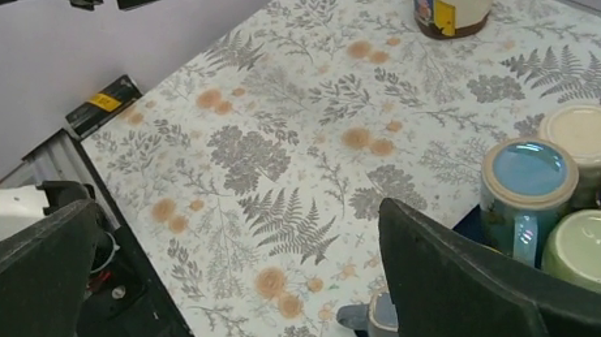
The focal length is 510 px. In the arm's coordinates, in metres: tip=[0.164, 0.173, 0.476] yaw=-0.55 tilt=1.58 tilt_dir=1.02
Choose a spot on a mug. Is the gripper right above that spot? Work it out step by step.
Mug: pixel (529, 175)
Spot straight below the gripper: below the image
Gap right in the image ≈ 0.167 m
Gap up in the image ≈ 0.209 m
Image right, in the arm's axes = (cos(yaw), sin(yaw)) = (cos(-0.55), sin(-0.55)) = (0.853, -0.523)
Image up, in the arm's axes = (-sin(yaw), cos(yaw)) = (0.523, 0.853)
Move = gap right · image right + gap up · image up = 0.167 · (0.853, -0.523) + 0.209 · (0.523, 0.853) = (0.252, 0.091) m
New position = tip + move = (0.164, 0.173) + (0.252, 0.091) = (0.416, 0.264) m
Distance to move = √(0.252² + 0.091²) = 0.268 m
Lined up (within 0.02 m)? 0.268 ≥ 0.02, so no
